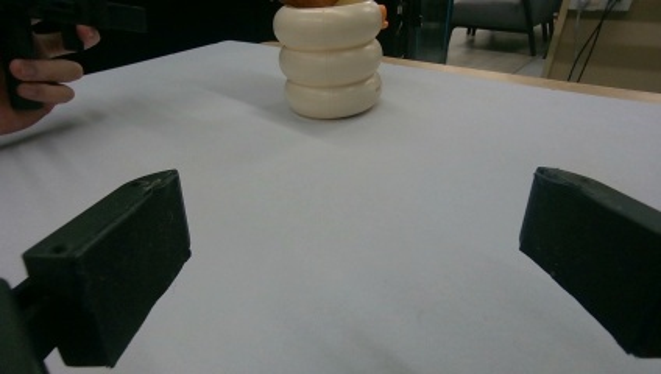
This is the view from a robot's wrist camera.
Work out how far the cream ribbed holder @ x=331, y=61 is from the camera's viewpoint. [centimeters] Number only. 30.3
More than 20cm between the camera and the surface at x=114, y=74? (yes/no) Yes
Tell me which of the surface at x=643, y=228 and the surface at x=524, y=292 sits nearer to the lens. surface at x=643, y=228
